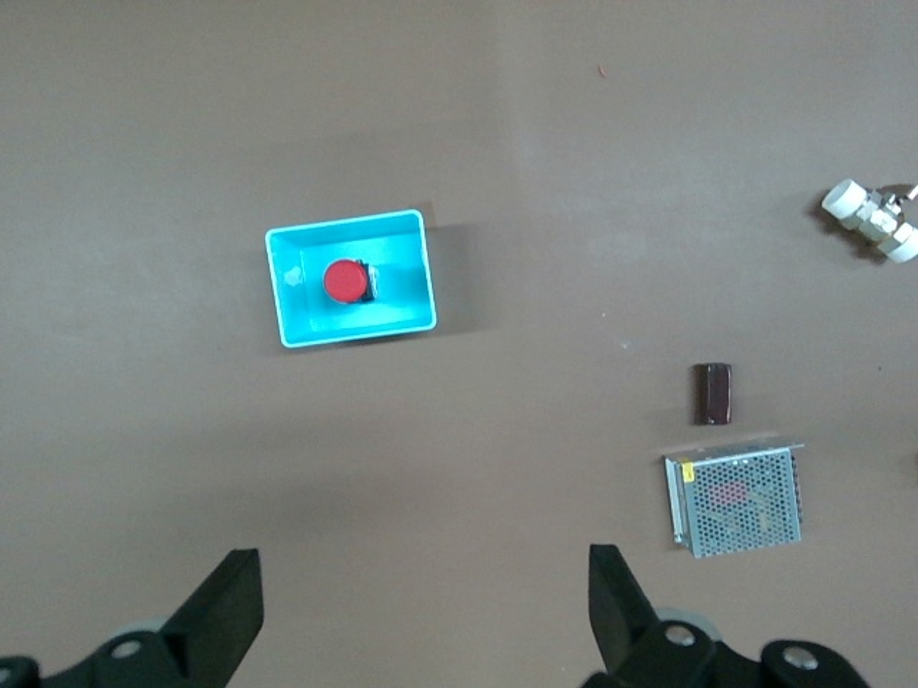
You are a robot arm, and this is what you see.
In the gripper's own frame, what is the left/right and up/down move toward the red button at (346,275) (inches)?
The gripper should go 3.7 inches to the left and 3.9 inches up.

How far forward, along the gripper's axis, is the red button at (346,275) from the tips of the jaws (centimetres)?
34.0 centimetres along the approach axis.

